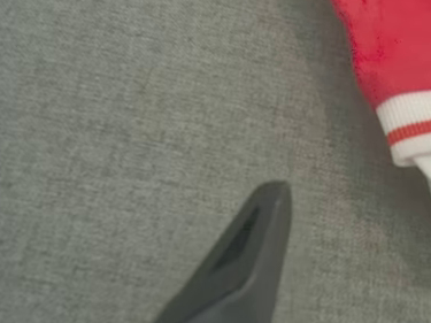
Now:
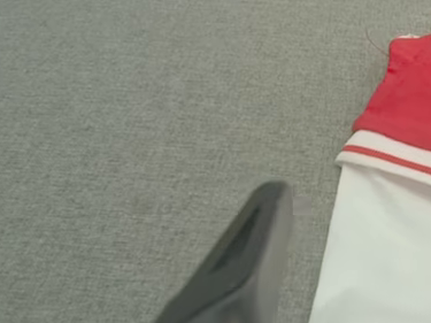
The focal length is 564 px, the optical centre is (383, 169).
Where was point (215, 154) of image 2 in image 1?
out of view
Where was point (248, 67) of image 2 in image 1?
out of view
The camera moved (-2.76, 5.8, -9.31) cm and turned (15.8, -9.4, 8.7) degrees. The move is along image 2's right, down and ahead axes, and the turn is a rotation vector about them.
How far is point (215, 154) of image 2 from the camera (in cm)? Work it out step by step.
Match in image 1: out of view, so can't triangulate
Depth by eye: about 22.3 cm
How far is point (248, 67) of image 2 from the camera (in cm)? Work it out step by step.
Match in image 1: out of view, so can't triangulate
Depth by eye: about 26.7 cm
